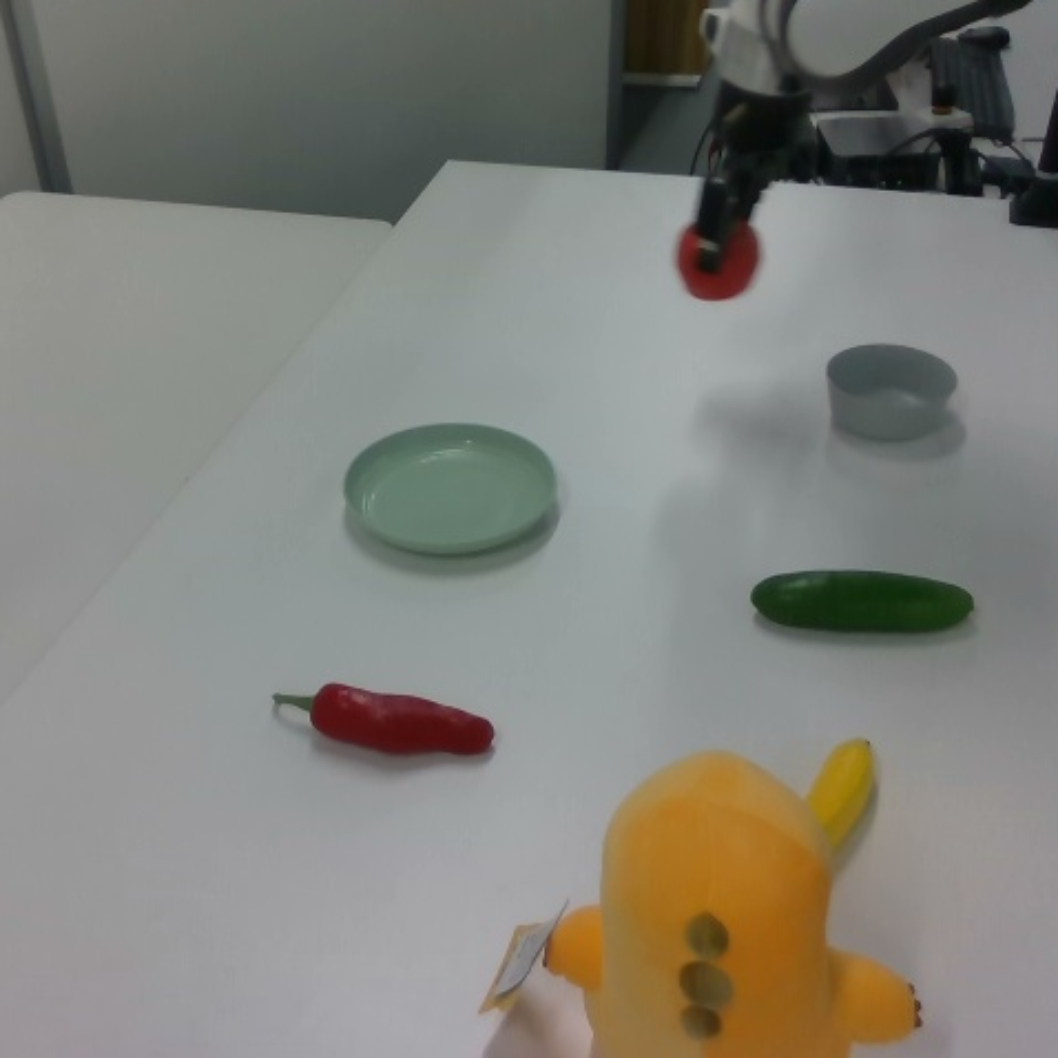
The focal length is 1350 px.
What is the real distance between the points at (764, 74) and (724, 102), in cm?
5.1
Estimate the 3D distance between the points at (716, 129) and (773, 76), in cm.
7.7
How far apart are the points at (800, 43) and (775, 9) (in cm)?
11.1
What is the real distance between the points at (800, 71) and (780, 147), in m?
0.167
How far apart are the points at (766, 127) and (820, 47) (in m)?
0.173
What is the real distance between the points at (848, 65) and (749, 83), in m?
0.155
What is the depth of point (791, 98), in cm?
116.5
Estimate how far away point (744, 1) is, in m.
1.109
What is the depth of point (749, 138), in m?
1.170
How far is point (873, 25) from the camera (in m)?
0.964
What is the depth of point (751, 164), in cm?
121.2
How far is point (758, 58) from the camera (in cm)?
111.8
